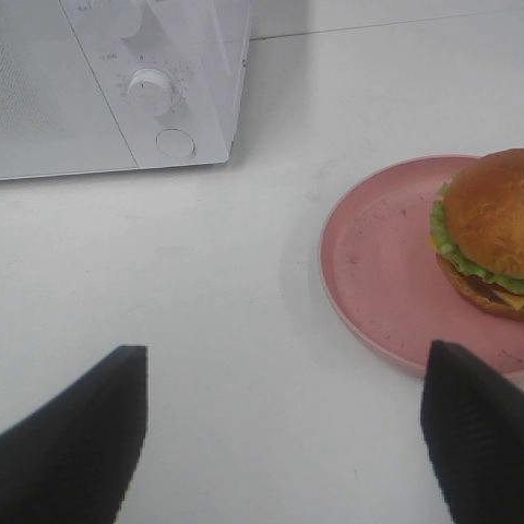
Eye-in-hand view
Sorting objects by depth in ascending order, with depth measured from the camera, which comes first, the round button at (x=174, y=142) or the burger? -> The burger
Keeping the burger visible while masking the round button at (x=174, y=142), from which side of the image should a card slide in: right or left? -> Left
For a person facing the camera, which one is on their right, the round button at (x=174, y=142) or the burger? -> The round button
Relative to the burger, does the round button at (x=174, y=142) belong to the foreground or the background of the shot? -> The background
